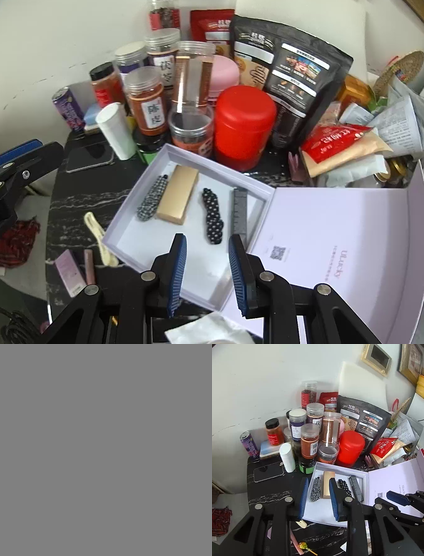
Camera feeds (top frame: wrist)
Operator: Depth estimate for the open white box @ (124, 222), please. I need it in mm. A rough figure will do. Reply in plain English.
Robot: The camera is 314 millimeters from the open white box @ (124, 222).
Operator: Let me know how far beyond the red canister @ (244, 126) the dark slim box @ (240, 214) sits along the viewing direction. I need it in mm. A rough figure will do. Reply in plain English.
Robot: 43 millimeters behind.
Operator: Tell me the distance from the viewpoint to the point at (101, 65). I need it in mm. A rough figure will do. Reply in plain English.
Robot: Maybe 339 millimeters.
Operator: Judge whether the checked hair clip @ (151, 199) lies more than 500 millimeters away from the camera.
Robot: no
Operator: Pick the nearer of the point at (228, 295) and the polka-dot clip @ (213, 214). Reply in plain English.
Robot: Going with the point at (228, 295).
Operator: What's the camera depth reading for the white bottle @ (116, 131)? I need it in mm. A rough figure will do. Reply in plain English.
Robot: It's 333 millimeters away.
Operator: What's the camera's distance to the gold box @ (177, 199)? I need it in mm. A rough figure will do. Reply in plain English.
Robot: It's roughly 318 millimeters from the lens.
Operator: Tell me how far into the scene the point at (293, 71) sits, measured from the camera. I need it in mm. A rough figure will do. Reply in plain English.
Robot: The depth is 272 millimeters.
